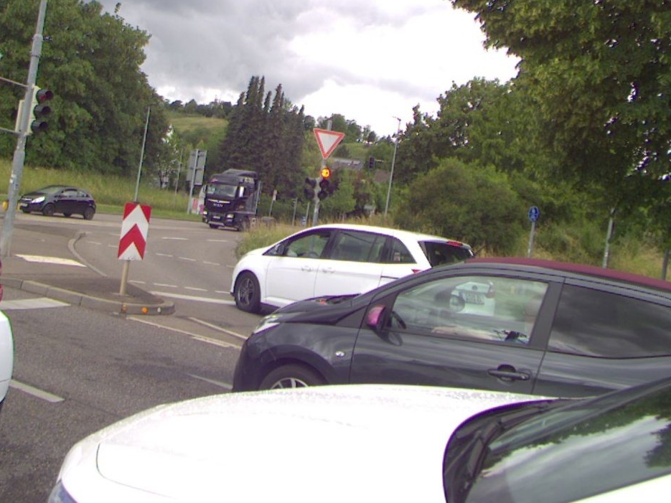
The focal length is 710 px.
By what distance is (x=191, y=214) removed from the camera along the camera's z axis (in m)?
59.0

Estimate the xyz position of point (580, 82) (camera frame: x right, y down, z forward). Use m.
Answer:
(3.44, -2.34, 10.46)

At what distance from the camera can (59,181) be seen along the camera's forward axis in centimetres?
5306

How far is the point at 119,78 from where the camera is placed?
2332 inches

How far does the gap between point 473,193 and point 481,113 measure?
16.5 m

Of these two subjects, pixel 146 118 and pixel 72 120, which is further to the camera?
pixel 146 118

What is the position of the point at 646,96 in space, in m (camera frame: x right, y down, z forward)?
(4.56, -2.24, 11.05)

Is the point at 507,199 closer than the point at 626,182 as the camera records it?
No

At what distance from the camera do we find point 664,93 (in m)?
10.9

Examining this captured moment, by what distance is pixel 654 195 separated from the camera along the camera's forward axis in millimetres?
12905

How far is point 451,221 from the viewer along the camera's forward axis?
27.1 metres

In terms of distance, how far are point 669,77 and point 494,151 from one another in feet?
82.4

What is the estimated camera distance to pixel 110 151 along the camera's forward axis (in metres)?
59.7

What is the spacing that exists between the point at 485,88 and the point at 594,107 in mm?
37387

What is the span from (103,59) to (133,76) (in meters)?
3.79

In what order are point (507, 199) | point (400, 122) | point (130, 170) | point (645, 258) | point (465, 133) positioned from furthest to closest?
point (130, 170) → point (400, 122) → point (465, 133) → point (645, 258) → point (507, 199)

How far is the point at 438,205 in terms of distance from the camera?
27.9 meters

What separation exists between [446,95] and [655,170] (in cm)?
3826

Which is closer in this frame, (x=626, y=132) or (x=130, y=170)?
(x=626, y=132)

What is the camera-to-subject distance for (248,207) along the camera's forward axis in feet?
148

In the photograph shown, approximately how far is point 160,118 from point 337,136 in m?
55.3

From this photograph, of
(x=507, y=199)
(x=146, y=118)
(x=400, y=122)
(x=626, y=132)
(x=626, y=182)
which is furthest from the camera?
(x=146, y=118)

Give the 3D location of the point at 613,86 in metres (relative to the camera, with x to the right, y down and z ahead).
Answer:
(4.16, -2.42, 11.22)
